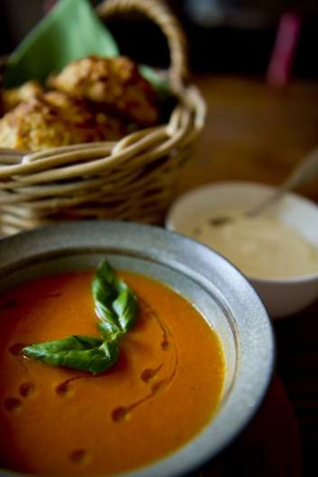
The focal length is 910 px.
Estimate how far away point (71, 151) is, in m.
0.549
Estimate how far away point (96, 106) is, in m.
0.615
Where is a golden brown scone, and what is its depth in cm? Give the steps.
Pixel: (110, 86)
Edge pixels: (63, 69), (156, 105)
Span in pixels = sqrt((156 - 63)^2 + (105 - 69)^2) = 100 px
True span ≈ 6.8 cm
Depth = focal length * true span / span in pixels = 910 * 6.8 / 100 = 61.9 cm
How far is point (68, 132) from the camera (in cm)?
57.6
